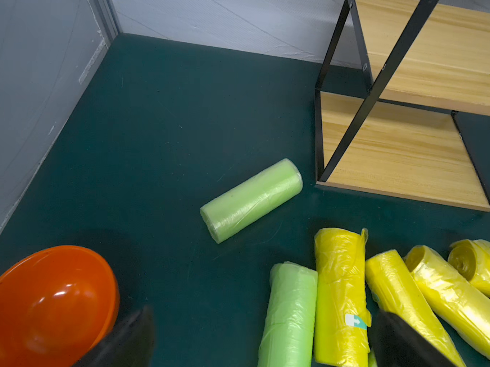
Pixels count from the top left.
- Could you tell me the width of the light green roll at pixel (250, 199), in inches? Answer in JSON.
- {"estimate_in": 1.9}
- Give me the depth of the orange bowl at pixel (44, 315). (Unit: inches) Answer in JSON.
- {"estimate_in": 9.4}
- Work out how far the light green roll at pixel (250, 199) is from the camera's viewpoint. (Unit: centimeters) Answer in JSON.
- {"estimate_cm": 30.5}
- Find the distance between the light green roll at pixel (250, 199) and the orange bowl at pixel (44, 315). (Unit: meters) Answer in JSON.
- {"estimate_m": 0.234}
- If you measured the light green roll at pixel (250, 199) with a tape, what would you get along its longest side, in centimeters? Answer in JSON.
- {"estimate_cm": 13.6}
